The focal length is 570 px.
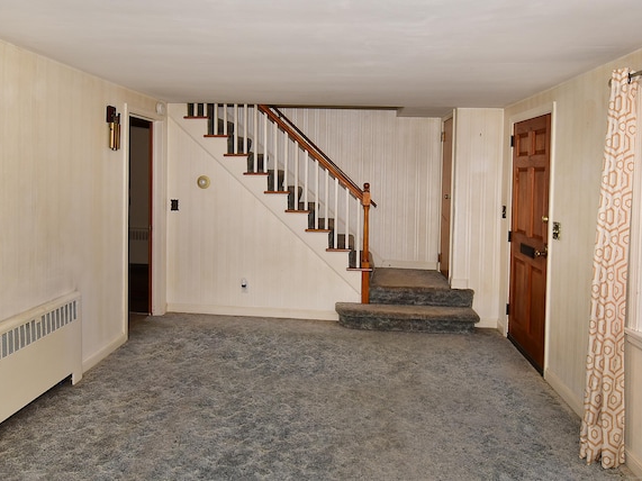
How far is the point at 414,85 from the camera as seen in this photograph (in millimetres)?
4561

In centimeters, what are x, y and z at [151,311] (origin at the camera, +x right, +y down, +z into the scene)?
(-188, 79, 631)

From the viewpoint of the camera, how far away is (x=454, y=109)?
241 inches

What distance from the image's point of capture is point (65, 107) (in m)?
4.08

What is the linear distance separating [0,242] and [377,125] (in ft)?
16.1

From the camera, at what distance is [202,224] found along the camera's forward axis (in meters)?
6.40

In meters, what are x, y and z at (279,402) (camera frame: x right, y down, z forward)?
(-0.29, 1.12, 3.96)

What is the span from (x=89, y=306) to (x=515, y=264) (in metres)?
3.84

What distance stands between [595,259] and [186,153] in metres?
4.49

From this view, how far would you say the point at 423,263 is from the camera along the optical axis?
7.36m

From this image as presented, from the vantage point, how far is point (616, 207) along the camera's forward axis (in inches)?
120

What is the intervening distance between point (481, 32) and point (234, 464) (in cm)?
257

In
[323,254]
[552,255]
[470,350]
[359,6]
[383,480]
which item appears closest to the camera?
[359,6]

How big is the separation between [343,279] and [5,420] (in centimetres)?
363

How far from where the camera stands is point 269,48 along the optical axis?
332 cm

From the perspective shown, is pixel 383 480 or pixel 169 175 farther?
pixel 169 175

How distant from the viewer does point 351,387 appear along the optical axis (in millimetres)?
4284

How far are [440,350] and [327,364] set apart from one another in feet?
3.79

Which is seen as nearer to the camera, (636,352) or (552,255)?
(636,352)

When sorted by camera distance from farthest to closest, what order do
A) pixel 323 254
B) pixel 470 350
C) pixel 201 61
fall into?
pixel 323 254
pixel 470 350
pixel 201 61

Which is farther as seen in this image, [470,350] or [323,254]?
[323,254]

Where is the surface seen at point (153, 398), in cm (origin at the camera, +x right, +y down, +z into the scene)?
(-116, 110, 396)

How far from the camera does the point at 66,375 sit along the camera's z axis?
13.3 feet
